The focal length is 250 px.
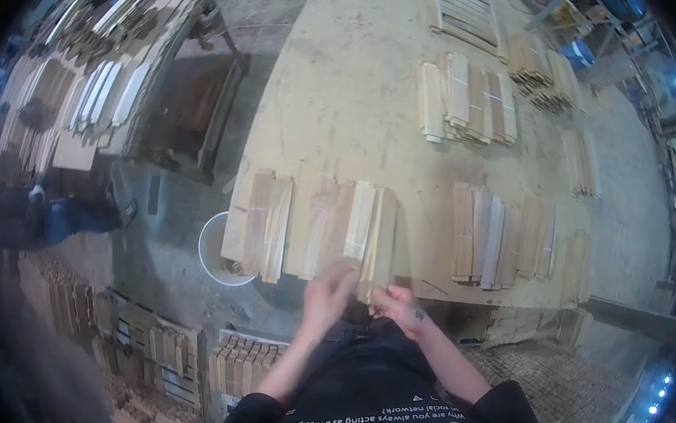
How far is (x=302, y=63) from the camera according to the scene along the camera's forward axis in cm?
56.6

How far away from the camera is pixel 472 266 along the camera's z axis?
0.527m

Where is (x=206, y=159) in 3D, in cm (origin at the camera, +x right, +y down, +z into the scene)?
(-73.2, -29.4, 122.1)

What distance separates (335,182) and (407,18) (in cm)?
60.1

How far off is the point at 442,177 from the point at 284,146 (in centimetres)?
38.2

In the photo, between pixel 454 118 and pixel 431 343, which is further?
pixel 454 118

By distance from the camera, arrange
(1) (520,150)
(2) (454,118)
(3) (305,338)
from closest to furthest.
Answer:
(3) (305,338)
(2) (454,118)
(1) (520,150)

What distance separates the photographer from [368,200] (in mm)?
544

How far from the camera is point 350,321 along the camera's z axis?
64.0cm

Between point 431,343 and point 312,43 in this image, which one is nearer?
point 431,343

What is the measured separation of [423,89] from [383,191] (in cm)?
30.6

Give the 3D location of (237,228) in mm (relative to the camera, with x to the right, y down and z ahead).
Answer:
(-225, 37, 523)

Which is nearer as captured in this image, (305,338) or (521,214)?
(305,338)

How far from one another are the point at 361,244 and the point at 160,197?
140.1 centimetres

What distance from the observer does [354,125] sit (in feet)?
1.822

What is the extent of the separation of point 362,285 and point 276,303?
988mm

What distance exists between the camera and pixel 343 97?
0.559m

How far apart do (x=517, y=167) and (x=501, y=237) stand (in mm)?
210

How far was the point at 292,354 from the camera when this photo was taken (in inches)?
14.59

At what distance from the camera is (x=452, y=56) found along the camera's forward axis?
1.756 feet

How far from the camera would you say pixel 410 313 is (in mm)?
401

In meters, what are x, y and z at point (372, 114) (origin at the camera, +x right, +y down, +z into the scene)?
(0.080, -0.234, 0.559)

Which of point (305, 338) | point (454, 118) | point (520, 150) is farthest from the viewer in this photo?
point (520, 150)
